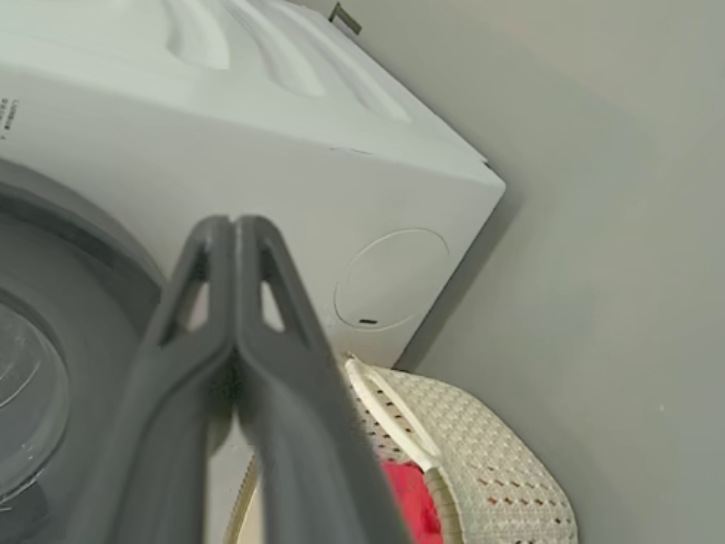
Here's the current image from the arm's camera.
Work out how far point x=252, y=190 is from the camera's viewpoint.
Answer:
0.439 m.
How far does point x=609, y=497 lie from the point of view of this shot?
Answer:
0.540 m.
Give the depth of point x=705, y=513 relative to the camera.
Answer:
0.502 m.
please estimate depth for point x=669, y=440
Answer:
0.517 m.
